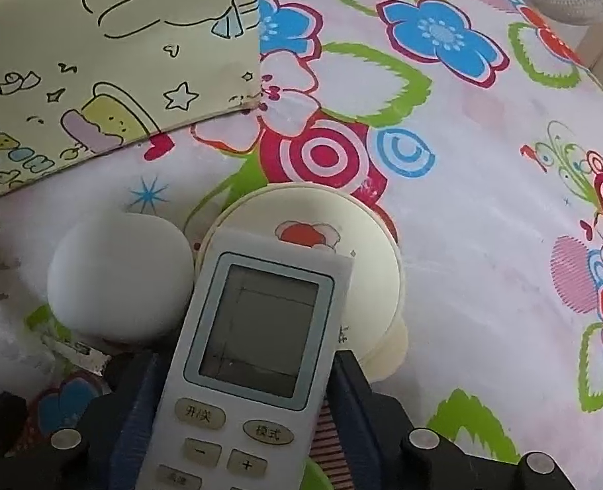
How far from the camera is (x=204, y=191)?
160 mm

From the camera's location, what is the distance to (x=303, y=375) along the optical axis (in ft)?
0.349

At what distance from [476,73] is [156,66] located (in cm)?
17.1

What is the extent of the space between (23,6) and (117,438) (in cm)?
11.9

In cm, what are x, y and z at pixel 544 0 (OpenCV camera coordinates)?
(40.6, -38.7, 48.3)

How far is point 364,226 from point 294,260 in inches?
1.62

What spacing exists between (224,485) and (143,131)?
137mm

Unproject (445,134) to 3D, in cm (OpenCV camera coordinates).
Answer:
(7.0, -5.2, 18.1)

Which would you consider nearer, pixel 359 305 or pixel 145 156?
pixel 359 305

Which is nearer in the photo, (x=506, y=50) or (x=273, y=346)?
(x=273, y=346)

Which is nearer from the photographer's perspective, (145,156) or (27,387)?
(27,387)

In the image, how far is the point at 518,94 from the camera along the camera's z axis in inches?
7.88

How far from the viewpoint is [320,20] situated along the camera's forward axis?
0.210 meters

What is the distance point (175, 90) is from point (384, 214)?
9.6cm

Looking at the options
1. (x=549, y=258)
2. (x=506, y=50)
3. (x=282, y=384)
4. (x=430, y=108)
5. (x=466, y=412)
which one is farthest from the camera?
(x=506, y=50)

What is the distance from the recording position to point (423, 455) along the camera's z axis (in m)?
0.073

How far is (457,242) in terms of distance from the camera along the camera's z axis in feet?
0.521

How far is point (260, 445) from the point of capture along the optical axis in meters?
0.098

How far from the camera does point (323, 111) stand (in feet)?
0.592

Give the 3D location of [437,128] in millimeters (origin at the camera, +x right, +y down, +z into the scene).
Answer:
(66, -55, 182)

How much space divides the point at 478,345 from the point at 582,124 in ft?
0.535

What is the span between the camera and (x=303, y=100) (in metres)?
0.182

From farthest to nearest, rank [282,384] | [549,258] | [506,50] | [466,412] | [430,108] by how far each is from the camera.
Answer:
[506,50], [430,108], [549,258], [466,412], [282,384]
